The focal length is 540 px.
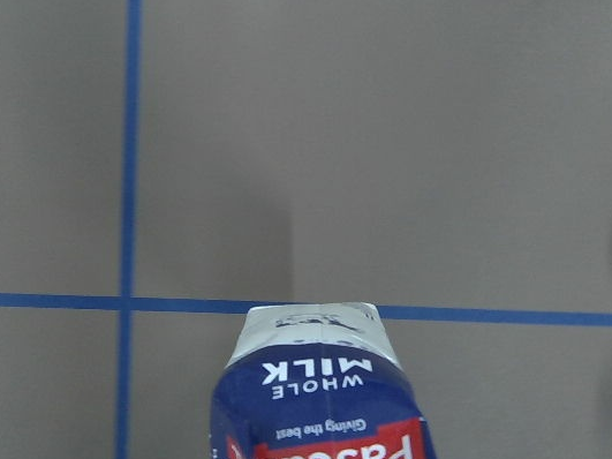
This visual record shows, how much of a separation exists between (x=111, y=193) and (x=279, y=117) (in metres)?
0.133

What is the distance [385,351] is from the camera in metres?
0.215

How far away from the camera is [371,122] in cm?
38.7

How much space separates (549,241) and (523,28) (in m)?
0.153

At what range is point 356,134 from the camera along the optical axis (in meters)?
0.387

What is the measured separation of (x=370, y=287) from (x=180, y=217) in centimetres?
14.8

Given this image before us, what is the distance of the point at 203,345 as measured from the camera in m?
0.394

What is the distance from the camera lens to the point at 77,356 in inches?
15.39

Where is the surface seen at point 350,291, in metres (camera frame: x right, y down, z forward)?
(0.033, 0.045, 0.395)

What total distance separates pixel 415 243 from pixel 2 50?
1.065 feet

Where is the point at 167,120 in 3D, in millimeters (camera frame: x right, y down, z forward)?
(-99, -78, 381)

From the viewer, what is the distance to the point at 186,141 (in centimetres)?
38.2

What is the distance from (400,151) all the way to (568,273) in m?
0.154

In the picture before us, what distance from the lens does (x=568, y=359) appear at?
40.6 cm

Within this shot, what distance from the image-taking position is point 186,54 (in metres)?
0.378

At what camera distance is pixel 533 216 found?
1.302 feet

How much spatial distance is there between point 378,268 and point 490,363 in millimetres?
111

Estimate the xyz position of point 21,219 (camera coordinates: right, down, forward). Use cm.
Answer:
(-20.6, -0.7, 38.1)

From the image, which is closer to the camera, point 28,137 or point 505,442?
point 28,137
